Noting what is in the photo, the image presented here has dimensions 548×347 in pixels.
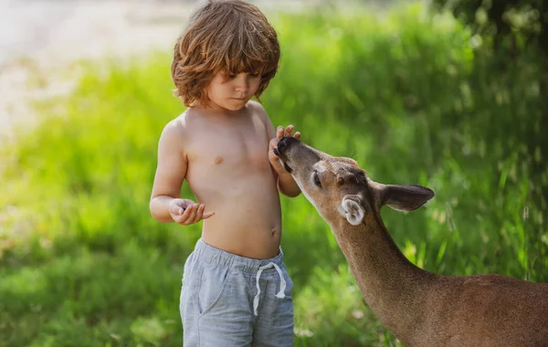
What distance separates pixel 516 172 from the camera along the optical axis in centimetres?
909

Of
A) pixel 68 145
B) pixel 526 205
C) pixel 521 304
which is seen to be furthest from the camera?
pixel 68 145

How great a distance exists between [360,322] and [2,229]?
3.21 metres

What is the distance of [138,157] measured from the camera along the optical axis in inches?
490

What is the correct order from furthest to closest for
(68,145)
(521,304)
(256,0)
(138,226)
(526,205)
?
(256,0), (68,145), (138,226), (526,205), (521,304)

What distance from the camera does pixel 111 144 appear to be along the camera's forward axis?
503 inches

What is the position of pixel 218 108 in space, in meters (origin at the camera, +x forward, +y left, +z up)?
(6.53, 0.20, 0.24)

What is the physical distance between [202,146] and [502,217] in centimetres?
280

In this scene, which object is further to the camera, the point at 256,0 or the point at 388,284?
the point at 256,0

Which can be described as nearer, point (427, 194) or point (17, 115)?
point (427, 194)

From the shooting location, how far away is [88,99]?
14.6 m

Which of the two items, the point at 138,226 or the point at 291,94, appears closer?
the point at 138,226

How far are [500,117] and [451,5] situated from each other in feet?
7.44

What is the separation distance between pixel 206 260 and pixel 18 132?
23.7 ft

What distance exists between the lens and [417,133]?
12570 mm

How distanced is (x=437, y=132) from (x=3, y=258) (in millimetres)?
3525

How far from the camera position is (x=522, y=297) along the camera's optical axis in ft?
19.0

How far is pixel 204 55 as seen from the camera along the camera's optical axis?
620 centimetres

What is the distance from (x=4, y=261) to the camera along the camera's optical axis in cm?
1016

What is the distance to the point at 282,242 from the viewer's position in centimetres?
1013

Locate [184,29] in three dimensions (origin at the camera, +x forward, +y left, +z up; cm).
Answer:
(646, 33, 52)

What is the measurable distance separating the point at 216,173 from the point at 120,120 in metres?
7.35

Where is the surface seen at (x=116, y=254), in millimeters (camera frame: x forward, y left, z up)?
(10305, 917, -471)
